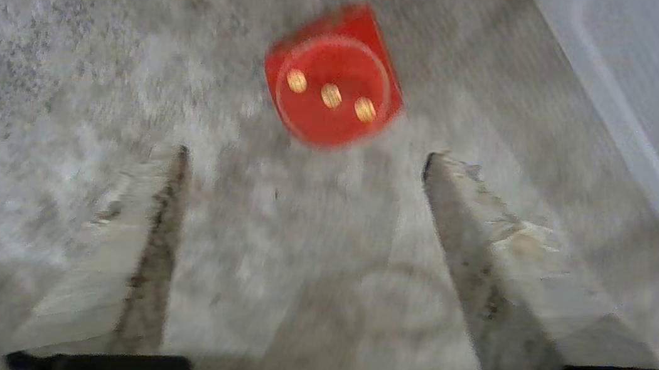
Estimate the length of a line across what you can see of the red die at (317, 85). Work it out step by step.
Real size ≈ 4.7 cm
Opposite edges: (274, 102), (389, 59)
Apparent size = √((389 − 274)² + (102 − 59)²) = 123 px
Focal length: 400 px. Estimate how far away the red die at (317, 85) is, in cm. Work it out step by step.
Depth = focal length × real size / apparent size = 400 × 4.7 / 123 = 15.3 cm
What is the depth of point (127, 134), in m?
0.249
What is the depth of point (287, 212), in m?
0.258
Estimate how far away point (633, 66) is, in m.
0.181
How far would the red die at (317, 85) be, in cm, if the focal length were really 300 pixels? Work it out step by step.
Depth = focal length × real size / apparent size = 300 × 4.7 / 123 = 11.5 cm
